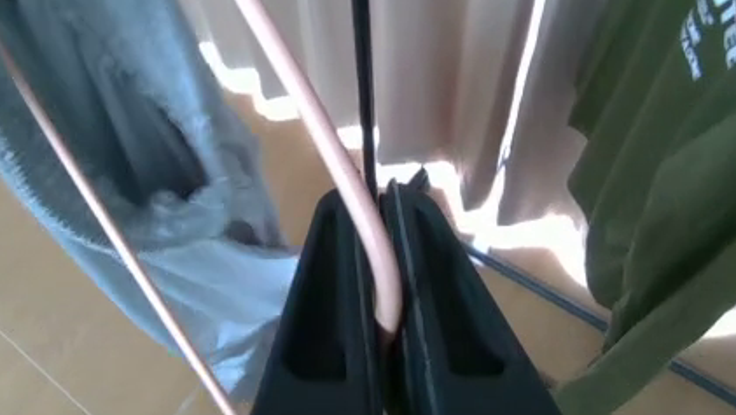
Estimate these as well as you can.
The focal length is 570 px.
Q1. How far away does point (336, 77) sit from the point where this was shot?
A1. 43.1 inches.

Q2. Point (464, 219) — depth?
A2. 45.6 inches.

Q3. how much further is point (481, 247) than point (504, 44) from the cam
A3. 12.4 inches.

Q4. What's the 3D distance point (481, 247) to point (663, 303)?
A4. 28.4 inches.

